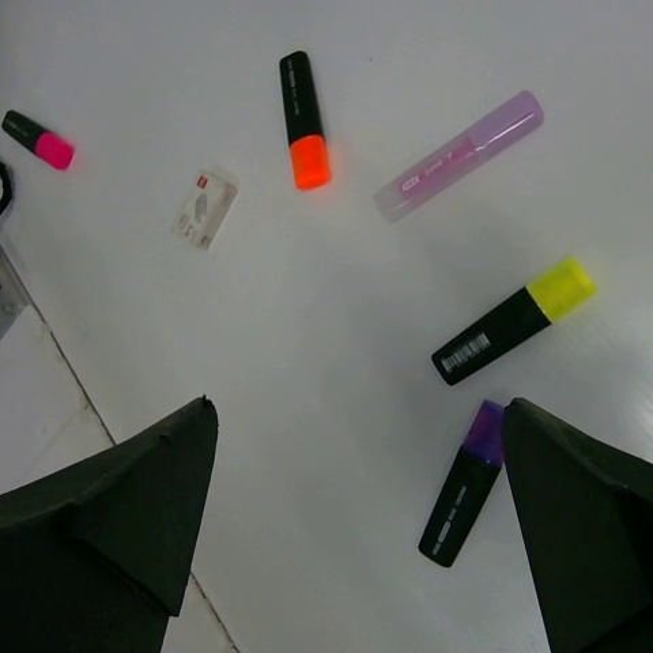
Which of the yellow-capped highlighter at column 514, row 321 or the orange-capped highlighter at column 302, row 120 could be slid left, as the camera sees it, without getting any closer to the other? Answer: the orange-capped highlighter
Shifting the orange-capped highlighter at column 302, row 120 which way, left or right in the camera view, would widen the horizontal gap between it and the yellow-capped highlighter at column 514, row 321? Answer: left
